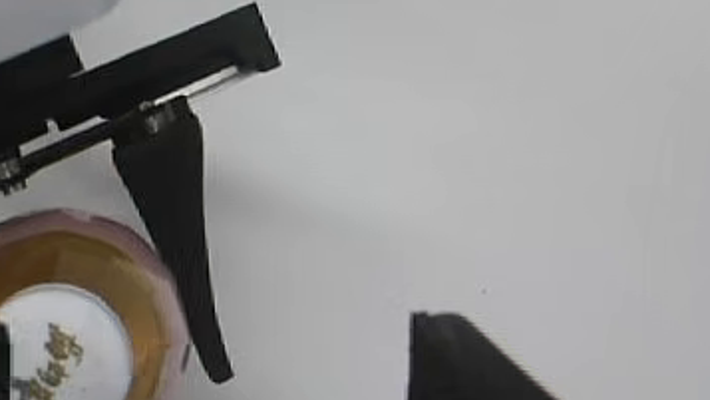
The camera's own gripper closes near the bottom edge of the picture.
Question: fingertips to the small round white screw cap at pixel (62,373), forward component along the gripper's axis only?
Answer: 1.8 inches

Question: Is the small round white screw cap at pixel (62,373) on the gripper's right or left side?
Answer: Left

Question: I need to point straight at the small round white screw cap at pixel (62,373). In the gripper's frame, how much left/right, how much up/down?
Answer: 1.0 inches left, 1.2 inches down

